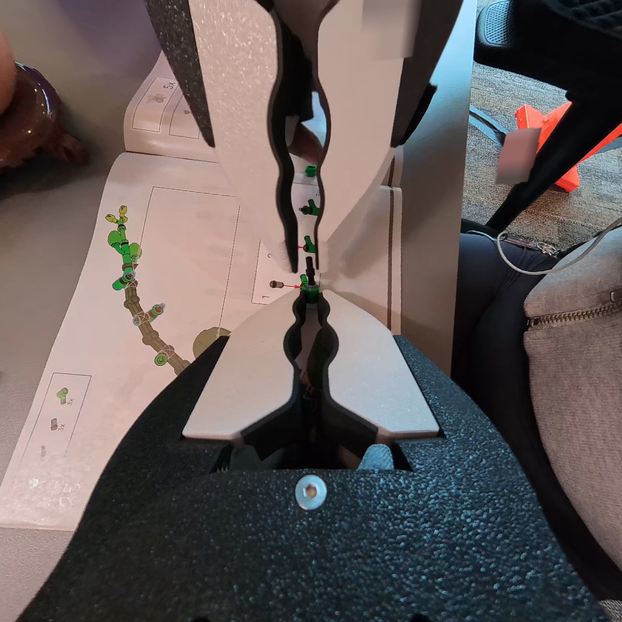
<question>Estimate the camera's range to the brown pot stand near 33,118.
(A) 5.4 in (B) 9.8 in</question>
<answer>(A) 5.4 in</answer>
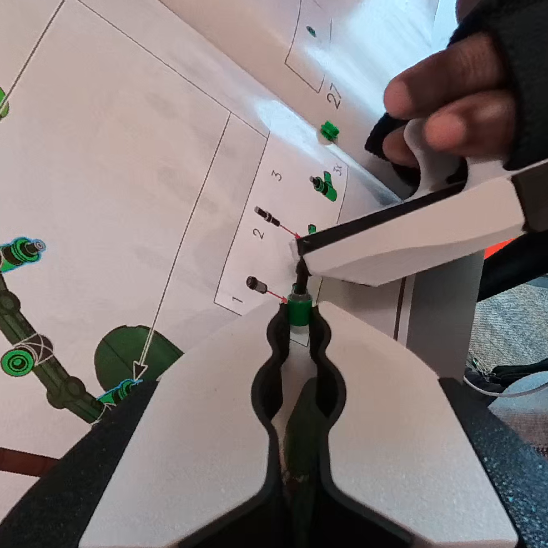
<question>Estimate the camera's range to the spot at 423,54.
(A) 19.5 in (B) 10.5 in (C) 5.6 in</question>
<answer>(B) 10.5 in</answer>
